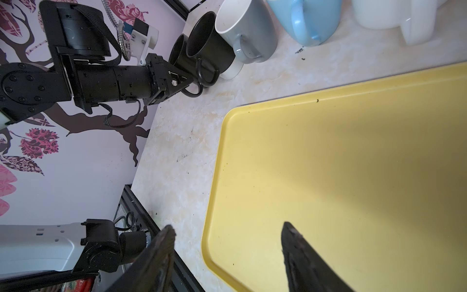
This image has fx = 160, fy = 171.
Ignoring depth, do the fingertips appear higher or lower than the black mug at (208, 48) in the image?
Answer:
Lower.
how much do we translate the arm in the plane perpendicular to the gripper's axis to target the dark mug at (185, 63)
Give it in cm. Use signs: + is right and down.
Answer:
-9.4, -6.9
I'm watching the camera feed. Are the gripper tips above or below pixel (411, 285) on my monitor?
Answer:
Above.
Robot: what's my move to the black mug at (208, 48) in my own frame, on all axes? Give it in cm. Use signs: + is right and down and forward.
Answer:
-3.8, -9.5, 27.7
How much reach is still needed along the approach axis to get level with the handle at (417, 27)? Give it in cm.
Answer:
12.3
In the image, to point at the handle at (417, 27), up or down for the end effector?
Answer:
up
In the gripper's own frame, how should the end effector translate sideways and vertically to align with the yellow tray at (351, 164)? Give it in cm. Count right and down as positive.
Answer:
14.3, 2.1
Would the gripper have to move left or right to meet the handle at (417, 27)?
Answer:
right
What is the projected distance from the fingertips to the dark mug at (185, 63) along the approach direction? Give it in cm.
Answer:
32.3
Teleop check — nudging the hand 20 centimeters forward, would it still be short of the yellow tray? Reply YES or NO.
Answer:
NO.
